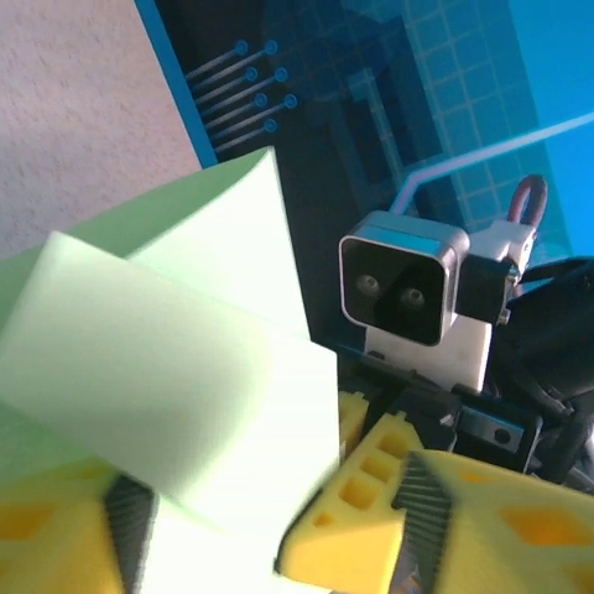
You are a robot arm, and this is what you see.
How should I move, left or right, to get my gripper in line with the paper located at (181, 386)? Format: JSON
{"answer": "left"}
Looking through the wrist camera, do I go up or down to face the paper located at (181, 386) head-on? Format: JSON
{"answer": "up"}
